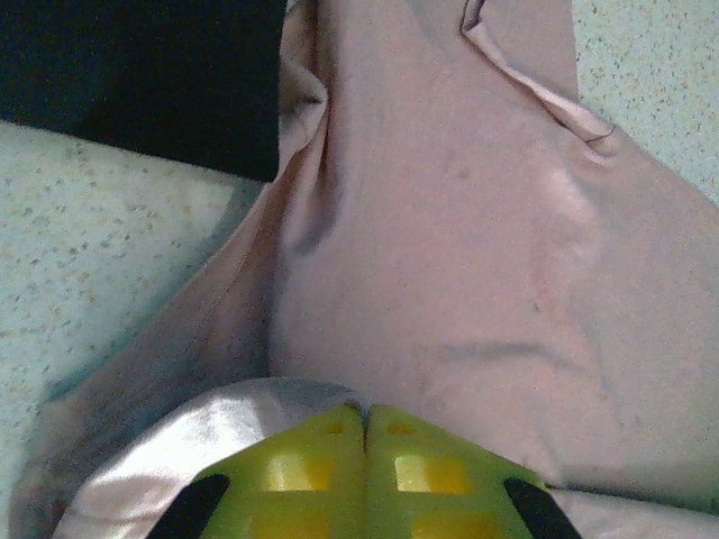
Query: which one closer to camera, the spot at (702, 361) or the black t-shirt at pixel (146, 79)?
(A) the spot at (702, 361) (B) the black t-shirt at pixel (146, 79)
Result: (B) the black t-shirt at pixel (146, 79)
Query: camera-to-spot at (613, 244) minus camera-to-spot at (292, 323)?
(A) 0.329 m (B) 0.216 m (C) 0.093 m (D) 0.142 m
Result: (C) 0.093 m
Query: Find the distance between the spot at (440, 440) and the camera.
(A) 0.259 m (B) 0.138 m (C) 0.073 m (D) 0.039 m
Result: (C) 0.073 m
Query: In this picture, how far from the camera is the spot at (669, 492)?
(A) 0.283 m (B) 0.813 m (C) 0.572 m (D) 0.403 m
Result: (D) 0.403 m
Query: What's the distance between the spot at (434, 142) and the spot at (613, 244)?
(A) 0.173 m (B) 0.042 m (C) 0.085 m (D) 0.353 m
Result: (A) 0.173 m
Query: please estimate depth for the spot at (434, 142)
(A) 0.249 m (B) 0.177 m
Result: (A) 0.249 m
